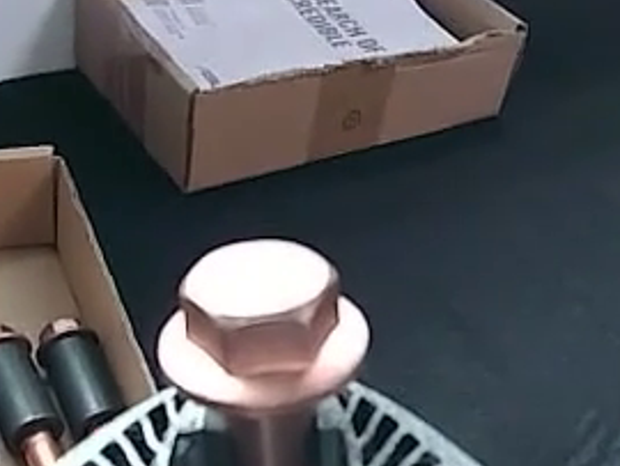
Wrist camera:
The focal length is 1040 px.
(1) please estimate depth for the spot at pixel (490, 398)
Use a full sentence.
Solution: Measured from the camera, the spot at pixel (490, 398) is 0.386 meters away.
(2) please estimate depth for the spot at pixel (324, 292)
Use a full sentence.
Solution: Measured from the camera, the spot at pixel (324, 292) is 0.110 meters away.
(3) please estimate depth for the spot at pixel (276, 196)
Use a full sentence.
Solution: Measured from the camera, the spot at pixel (276, 196) is 0.458 meters away.
(4) please estimate depth for the spot at pixel (513, 373)
Use a full sentence.
Solution: Measured from the camera, the spot at pixel (513, 373) is 0.399 meters away.
